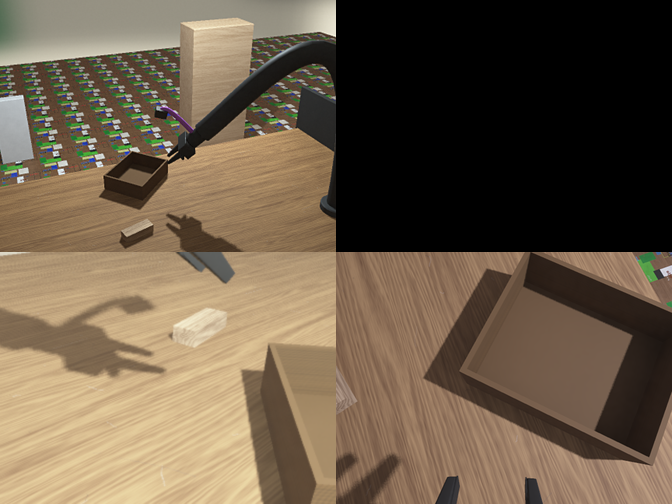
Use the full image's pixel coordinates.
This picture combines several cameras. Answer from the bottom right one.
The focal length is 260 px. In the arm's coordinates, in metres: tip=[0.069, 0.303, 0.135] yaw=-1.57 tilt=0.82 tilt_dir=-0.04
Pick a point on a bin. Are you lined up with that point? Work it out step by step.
Bin: pixel (579, 356)
Going straight down, the gripper lands at: (496, 460)
Gap right in the image ~ 0.084 m
Gap up in the image ~ 0.105 m
Image right, in the arm's axes = (cos(yaw), sin(yaw)) = (cos(-1.57), sin(-1.57)) = (0.001, -1.000)
Image up, in the arm's axes = (-sin(yaw), cos(yaw)) = (1.000, 0.001)
Move = gap right * image right + gap up * image up = 0.084 * (0.001, -1.000) + 0.105 * (1.000, 0.001) = (0.105, -0.084) m
New position = tip + move = (0.069, 0.303) + (0.105, -0.084) = (0.174, 0.219) m
Length of the move = sqrt(0.105**2 + (-0.084)**2) = 0.134 m
Lined up (within 0.02 m)? 0.134 >= 0.02, so no
